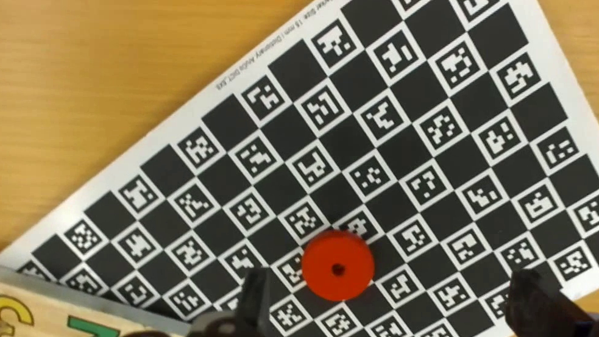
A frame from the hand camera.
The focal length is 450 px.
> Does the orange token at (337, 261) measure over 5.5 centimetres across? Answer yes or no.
No.
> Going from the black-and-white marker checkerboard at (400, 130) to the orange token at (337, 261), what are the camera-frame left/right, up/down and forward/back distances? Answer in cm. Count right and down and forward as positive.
[-2.8, 6.3, 1.3]
